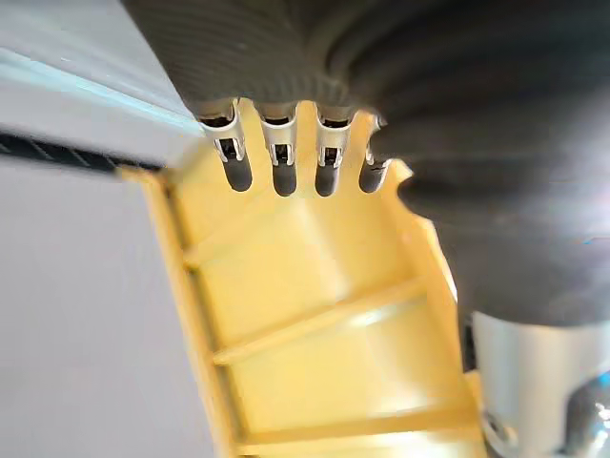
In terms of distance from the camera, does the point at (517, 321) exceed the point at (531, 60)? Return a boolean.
true
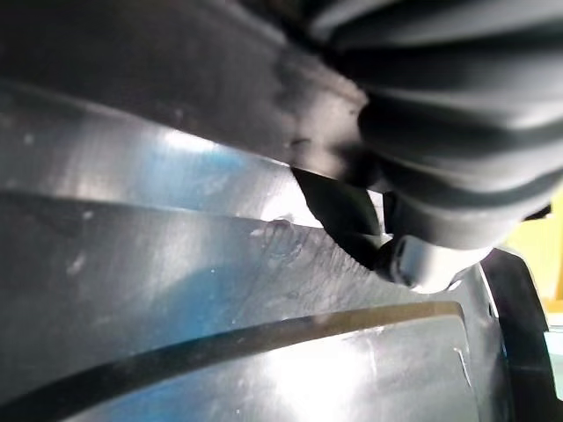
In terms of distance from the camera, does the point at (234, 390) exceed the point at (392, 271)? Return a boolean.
false
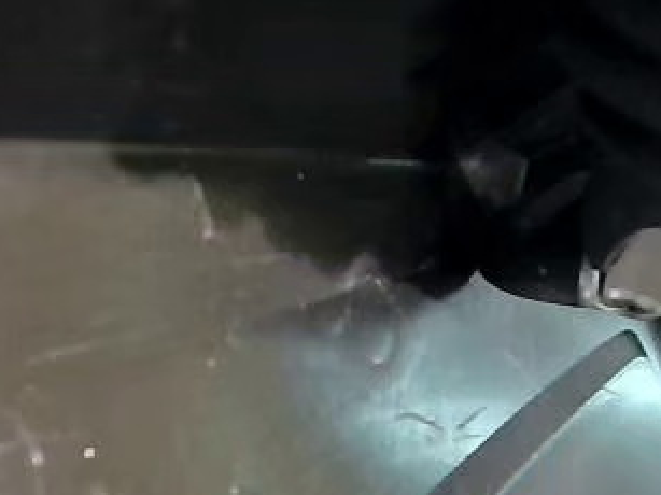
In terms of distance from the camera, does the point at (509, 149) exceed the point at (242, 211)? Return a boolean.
true
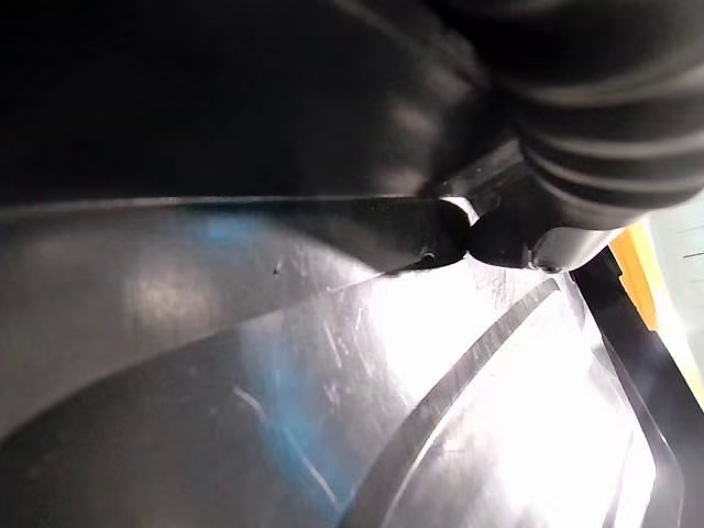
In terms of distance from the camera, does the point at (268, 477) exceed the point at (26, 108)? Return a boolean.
true
